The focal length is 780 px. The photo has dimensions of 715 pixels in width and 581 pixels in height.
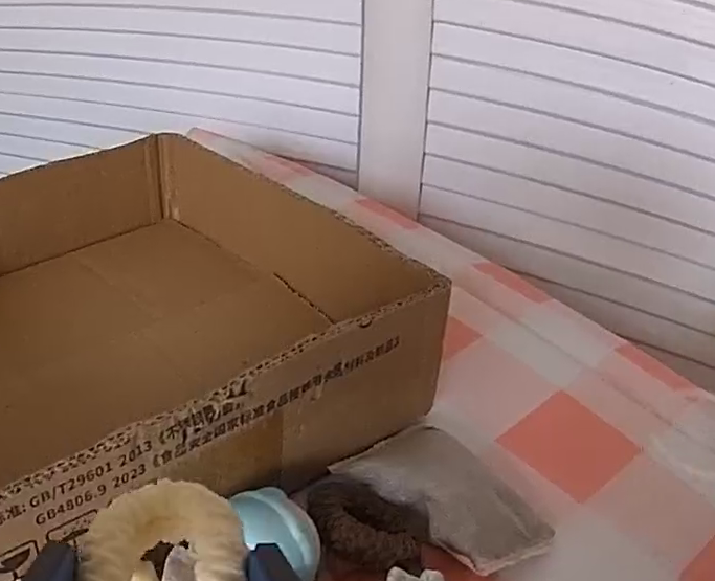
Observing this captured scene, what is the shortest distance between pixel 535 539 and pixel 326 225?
0.608ft

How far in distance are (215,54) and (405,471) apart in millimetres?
450

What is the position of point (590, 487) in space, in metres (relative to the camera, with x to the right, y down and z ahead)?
(0.113, 0.088, 0.348)

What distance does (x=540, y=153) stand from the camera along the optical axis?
540mm

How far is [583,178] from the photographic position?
0.535 metres

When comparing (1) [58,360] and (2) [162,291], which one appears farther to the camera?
(2) [162,291]

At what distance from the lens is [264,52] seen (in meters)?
0.628

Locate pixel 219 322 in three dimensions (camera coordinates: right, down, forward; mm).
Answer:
(-73, 17, 407)

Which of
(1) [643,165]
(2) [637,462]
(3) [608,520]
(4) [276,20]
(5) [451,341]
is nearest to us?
(3) [608,520]

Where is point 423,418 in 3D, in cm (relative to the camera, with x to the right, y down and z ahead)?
(3.3, 6.2, 38.0)

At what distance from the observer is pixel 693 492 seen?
13.68 inches

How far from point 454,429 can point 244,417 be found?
133mm

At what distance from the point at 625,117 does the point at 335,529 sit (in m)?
0.355

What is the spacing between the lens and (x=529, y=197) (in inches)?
22.03

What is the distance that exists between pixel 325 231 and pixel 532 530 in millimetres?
180

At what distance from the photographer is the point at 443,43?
1.741 feet

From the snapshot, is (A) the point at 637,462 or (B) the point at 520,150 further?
(B) the point at 520,150

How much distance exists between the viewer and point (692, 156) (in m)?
0.492

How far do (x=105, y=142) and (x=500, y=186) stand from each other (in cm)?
40.4

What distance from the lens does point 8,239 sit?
0.439 metres

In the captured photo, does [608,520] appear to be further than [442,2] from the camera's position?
No

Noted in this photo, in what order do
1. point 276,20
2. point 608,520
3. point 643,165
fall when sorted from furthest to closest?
point 276,20, point 643,165, point 608,520

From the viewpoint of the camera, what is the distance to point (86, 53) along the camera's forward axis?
70.1cm
